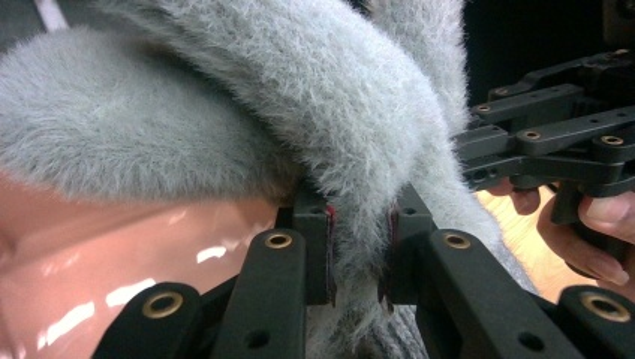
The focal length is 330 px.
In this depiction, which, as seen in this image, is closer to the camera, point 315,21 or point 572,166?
point 315,21

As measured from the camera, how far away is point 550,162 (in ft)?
0.449

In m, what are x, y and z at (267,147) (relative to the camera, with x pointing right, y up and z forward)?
(-0.015, 0.009, 0.094)

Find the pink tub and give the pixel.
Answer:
[113, 253]

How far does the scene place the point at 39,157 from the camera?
0.080m

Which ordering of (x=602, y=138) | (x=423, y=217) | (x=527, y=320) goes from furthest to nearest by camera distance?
(x=602, y=138) → (x=423, y=217) → (x=527, y=320)

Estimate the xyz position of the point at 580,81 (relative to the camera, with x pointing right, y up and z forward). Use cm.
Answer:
(13.6, 5.1, 16.7)

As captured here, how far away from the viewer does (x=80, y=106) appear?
0.084 metres

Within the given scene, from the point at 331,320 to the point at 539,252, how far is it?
451mm

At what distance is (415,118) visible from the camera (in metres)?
0.088

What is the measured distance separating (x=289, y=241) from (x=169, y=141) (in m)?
0.046

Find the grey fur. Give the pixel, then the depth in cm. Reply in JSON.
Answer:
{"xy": [300, 112], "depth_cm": 8.0}

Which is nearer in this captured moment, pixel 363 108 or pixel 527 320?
pixel 527 320

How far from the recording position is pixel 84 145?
0.082 meters

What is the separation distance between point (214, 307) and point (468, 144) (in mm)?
129

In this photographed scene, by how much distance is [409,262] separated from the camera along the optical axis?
0.257 ft

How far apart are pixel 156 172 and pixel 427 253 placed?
73 millimetres

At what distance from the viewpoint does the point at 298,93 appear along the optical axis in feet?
0.258

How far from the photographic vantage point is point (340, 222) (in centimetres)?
8.3
